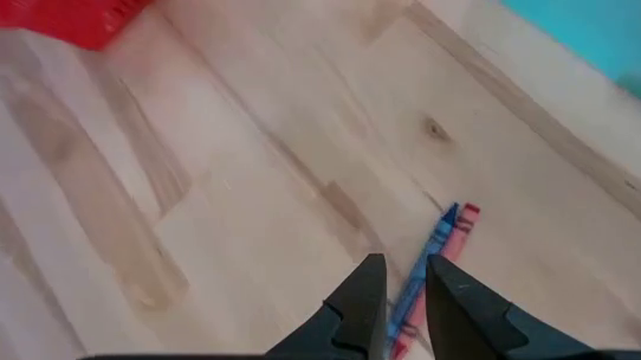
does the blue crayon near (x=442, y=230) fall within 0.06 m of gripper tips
No.
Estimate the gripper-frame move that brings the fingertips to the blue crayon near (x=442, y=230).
0.025 m right; 0.025 m down; 0.092 m forward.
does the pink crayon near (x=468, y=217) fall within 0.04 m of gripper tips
No.
